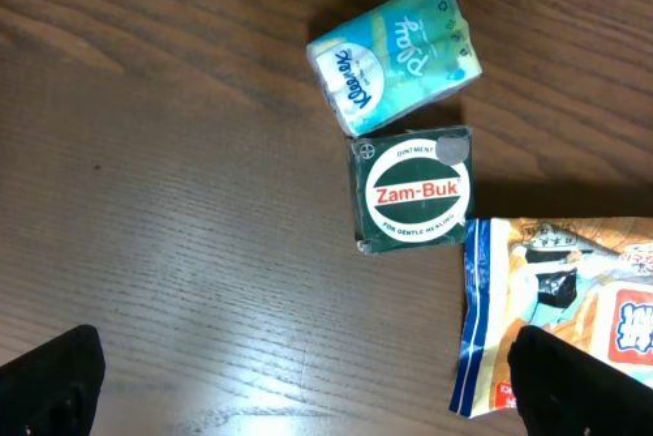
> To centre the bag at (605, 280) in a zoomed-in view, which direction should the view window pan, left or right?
right
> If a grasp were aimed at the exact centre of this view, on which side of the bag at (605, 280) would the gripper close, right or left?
left
